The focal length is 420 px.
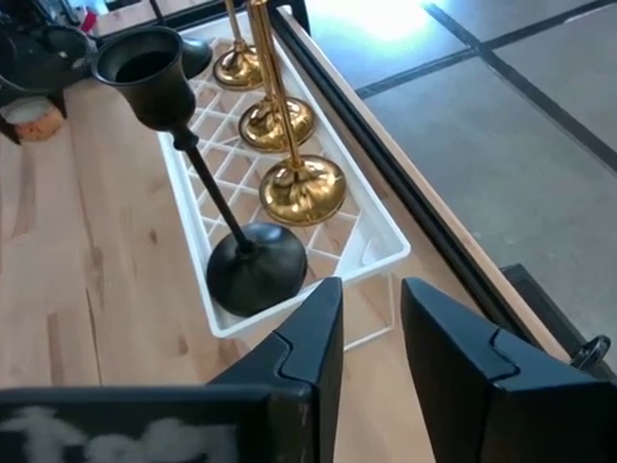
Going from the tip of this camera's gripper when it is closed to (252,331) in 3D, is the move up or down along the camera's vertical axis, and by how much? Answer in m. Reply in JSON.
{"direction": "down", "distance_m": 0.044}

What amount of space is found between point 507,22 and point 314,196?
2.230m

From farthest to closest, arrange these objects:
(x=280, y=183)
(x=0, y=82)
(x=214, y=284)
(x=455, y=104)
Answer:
(x=455, y=104) > (x=0, y=82) > (x=280, y=183) > (x=214, y=284)

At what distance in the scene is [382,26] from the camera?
83.28 inches

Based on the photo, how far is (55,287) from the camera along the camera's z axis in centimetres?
48.9

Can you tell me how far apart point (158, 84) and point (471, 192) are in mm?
1478

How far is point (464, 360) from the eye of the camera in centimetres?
6.6

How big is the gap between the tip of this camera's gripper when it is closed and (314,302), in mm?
26

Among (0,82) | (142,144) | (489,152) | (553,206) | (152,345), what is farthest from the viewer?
(489,152)

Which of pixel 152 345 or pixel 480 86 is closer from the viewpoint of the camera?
pixel 152 345

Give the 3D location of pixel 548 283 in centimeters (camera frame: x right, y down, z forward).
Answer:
(74.8, 16.2, 124.8)

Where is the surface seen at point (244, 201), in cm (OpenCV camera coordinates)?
(-7.6, -3.7, 51.5)

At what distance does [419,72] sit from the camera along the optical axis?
6.167 feet

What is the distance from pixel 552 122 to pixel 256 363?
1899 mm

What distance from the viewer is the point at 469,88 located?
70.27 inches

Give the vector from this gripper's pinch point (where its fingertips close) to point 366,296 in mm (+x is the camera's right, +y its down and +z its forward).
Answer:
(41, 48, 318)

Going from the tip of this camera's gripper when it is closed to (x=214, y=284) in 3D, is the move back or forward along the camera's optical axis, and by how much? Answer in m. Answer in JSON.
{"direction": "forward", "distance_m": 0.166}

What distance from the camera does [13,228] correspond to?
0.547 meters

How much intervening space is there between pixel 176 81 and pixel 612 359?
53.88 inches

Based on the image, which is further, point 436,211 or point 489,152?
point 489,152

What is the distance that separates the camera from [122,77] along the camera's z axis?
0.515 ft

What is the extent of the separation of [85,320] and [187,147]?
0.355 metres

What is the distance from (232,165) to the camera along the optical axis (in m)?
0.549

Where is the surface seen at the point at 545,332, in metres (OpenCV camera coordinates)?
(0.216, 0.092, 0.365)

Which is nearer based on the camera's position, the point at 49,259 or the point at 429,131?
the point at 49,259

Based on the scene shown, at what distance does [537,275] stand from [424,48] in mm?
1253

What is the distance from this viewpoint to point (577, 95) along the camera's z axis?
1680 millimetres
